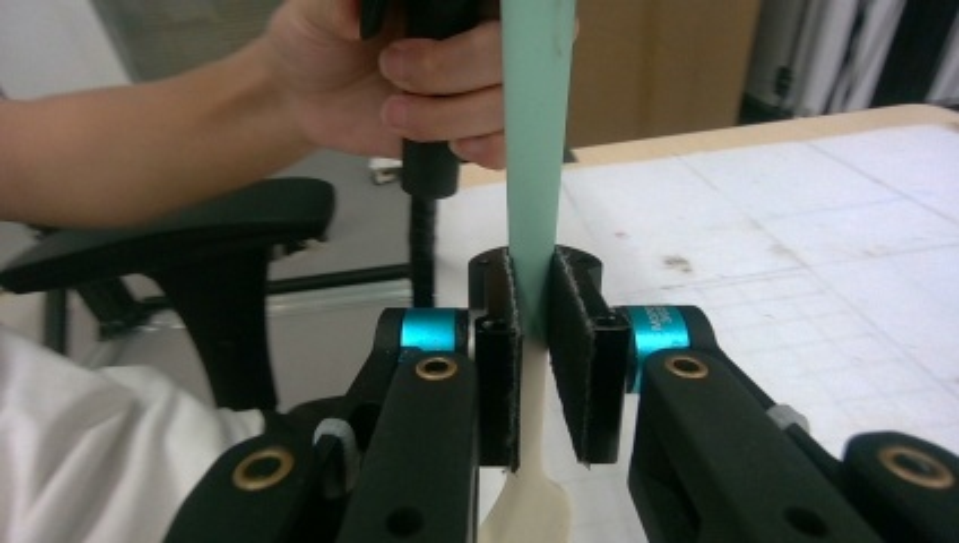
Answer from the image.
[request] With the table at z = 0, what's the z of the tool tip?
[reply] 13.6 centimetres.
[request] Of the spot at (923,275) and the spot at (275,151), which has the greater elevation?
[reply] The spot at (275,151).
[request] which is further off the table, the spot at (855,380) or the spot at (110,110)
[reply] The spot at (110,110).
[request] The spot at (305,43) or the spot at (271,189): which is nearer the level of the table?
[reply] The spot at (271,189).
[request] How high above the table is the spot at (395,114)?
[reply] 14.6 centimetres.
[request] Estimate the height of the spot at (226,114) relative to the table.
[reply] 14.0 centimetres.
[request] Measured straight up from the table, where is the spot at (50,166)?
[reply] 11.9 centimetres.
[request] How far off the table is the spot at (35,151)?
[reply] 12.8 centimetres.
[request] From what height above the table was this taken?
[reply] 20.5 centimetres.
